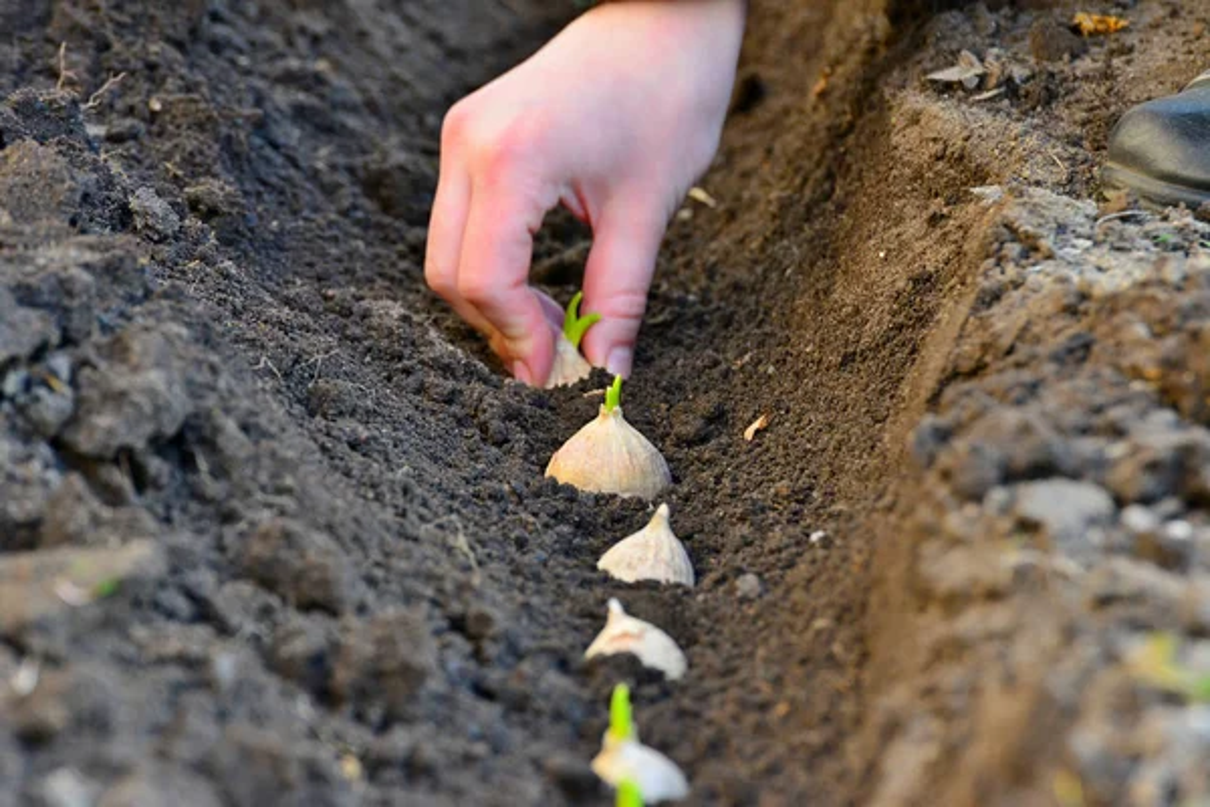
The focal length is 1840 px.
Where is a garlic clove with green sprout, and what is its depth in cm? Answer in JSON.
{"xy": [612, 456], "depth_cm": 58.5}
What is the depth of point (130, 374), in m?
0.491
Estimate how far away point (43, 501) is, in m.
0.473
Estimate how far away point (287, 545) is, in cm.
48.5
